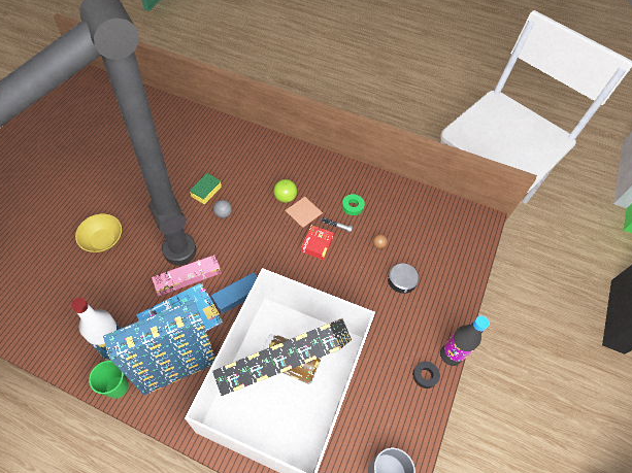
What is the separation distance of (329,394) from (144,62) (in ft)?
4.199

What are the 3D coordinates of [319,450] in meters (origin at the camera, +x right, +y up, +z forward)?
(0.007, -0.517, 1.175)

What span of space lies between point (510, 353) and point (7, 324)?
1.892 m

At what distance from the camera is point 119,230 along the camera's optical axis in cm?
143.5

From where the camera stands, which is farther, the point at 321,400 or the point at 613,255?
the point at 613,255

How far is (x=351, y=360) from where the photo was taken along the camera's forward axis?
130.0cm

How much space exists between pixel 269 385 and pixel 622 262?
197.7 cm

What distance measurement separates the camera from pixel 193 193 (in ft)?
4.979

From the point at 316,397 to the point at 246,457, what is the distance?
22.1 centimetres

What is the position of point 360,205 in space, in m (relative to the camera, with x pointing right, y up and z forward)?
(0.137, 0.096, 1.549)

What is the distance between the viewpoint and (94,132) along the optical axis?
1662 millimetres

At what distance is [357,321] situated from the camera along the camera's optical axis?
1264mm

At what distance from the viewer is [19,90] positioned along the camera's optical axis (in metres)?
0.796

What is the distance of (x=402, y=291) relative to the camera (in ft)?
4.599

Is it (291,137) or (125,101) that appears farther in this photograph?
(291,137)

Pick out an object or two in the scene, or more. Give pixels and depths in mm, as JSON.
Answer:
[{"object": "can", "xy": [403, 277], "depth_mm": 1406}, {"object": "tile", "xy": [303, 211], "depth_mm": 1542}, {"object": "box", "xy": [161, 347], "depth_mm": 1033}]

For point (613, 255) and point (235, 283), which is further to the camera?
point (613, 255)

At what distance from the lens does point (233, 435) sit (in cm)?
117.7
